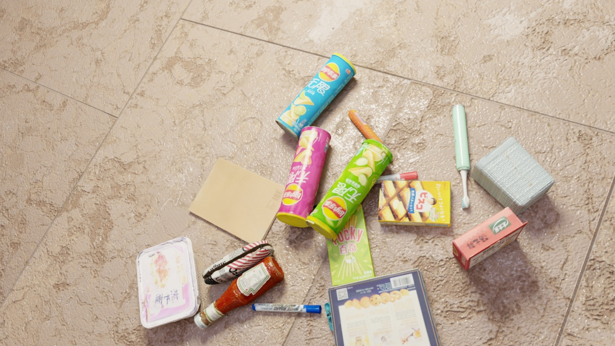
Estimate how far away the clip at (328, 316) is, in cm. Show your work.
Edges: (326, 302), (332, 331)
True size parallel to the image plane ≈ 5.8 cm
Size in the image = √((332 − 326)² + (331 − 302)²) = 30 px
Focal length ≈ 440 px
Depth = focal length × true size ÷ size in the image = 440 × 5.8 ÷ 30 = 85.1 cm
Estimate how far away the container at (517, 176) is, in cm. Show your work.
Edges: (488, 153), (536, 201)
True size parallel to the image plane ≈ 12.7 cm
Size in the image = √((536 − 488)² + (201 − 153)²) = 68 px
Depth = focal length × true size ÷ size in the image = 440 × 12.7 ÷ 68 = 82.2 cm
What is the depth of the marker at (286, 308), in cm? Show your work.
Edges: (251, 306), (321, 309)
True size parallel to the image plane ≈ 14.1 cm
Size in the image = √((321 − 251)² + (309 − 306)²) = 70 px
Depth = focal length × true size ÷ size in the image = 440 × 14.1 ÷ 70 = 88.6 cm
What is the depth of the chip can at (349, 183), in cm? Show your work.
Edges: (382, 143), (318, 232)
True size parallel to the image plane ≈ 22.2 cm
Size in the image = √((382 − 318)² + (232 − 143)²) = 110 px
Depth = focal length × true size ÷ size in the image = 440 × 22.2 ÷ 110 = 88.8 cm
